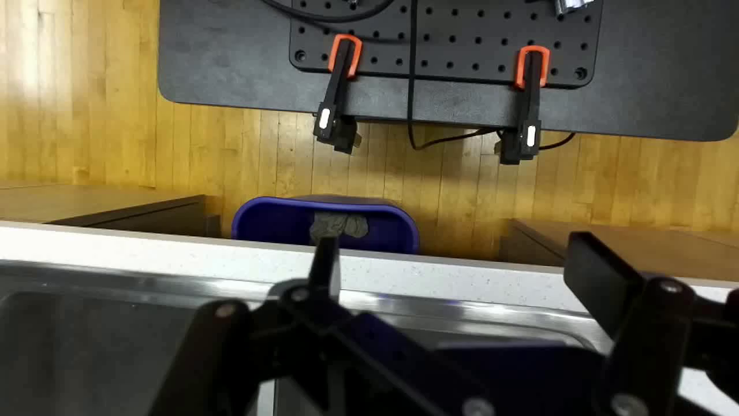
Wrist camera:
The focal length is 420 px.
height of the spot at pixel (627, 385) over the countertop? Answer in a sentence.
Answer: Measured up from the countertop, the spot at pixel (627, 385) is at 394 mm.
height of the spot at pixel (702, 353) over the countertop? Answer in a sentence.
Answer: Measured up from the countertop, the spot at pixel (702, 353) is at 353 mm.
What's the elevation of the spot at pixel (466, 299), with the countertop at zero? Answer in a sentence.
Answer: Relative to the countertop, the height of the spot at pixel (466, 299) is 0 mm.
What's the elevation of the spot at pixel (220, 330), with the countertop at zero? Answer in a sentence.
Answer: Measured up from the countertop, the spot at pixel (220, 330) is at 376 mm.
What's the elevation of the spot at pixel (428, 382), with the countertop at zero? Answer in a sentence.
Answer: Measured up from the countertop, the spot at pixel (428, 382) is at 396 mm.
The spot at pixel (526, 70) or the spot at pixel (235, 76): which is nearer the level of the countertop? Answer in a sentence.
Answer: Of the spot at pixel (526, 70) and the spot at pixel (235, 76), the spot at pixel (235, 76) is lower.
